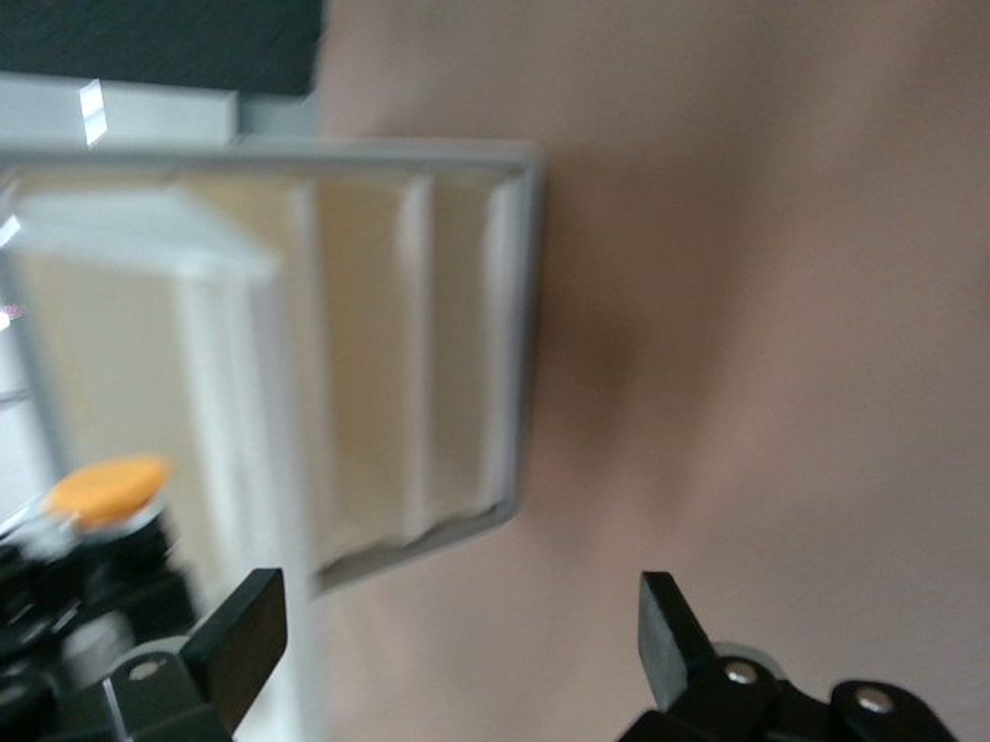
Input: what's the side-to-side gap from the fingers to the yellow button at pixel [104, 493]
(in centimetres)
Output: Left 17.5 centimetres
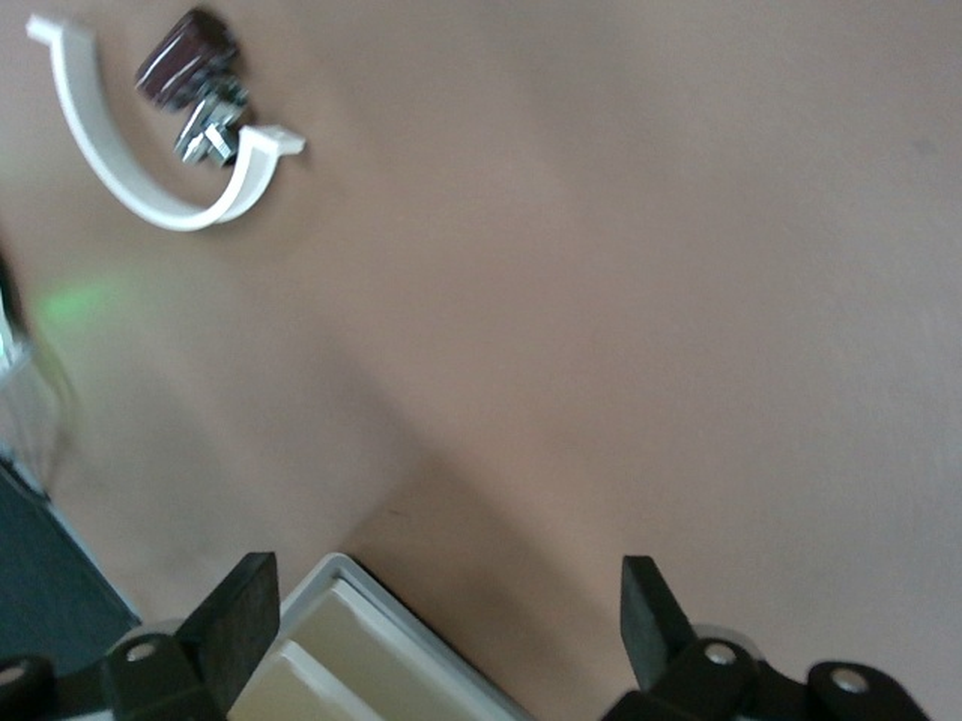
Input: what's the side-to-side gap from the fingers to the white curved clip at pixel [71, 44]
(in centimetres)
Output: Left 25.1 centimetres
